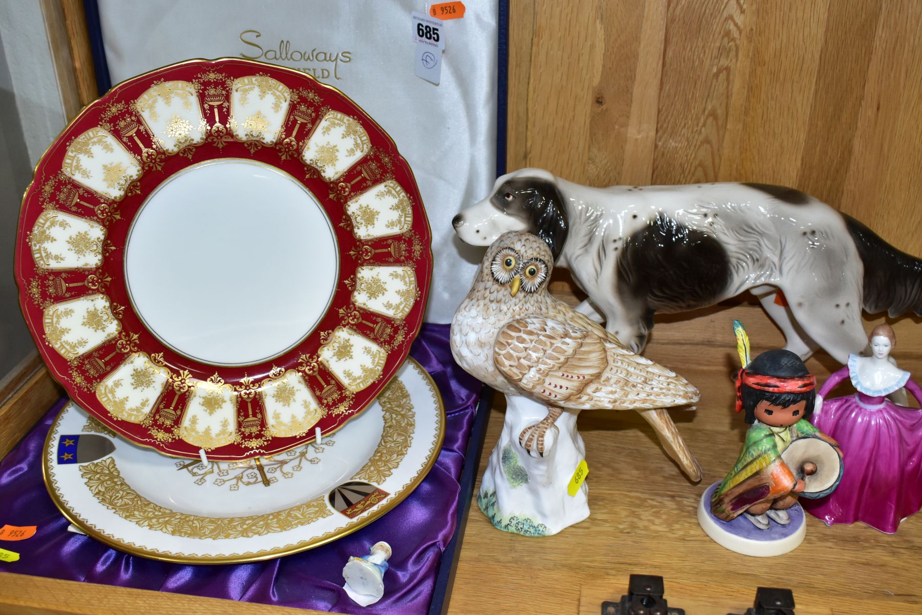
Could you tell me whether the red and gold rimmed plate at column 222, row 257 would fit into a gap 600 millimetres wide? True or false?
True.
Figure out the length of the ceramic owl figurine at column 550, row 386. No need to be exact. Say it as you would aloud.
One hundred eighty-three millimetres.
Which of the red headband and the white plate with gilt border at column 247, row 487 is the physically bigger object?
The white plate with gilt border.
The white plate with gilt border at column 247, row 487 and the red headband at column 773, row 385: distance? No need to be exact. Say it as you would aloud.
Three hundred fifty millimetres.
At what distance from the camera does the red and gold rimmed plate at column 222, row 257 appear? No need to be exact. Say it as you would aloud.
Seven hundred seventy-two millimetres.
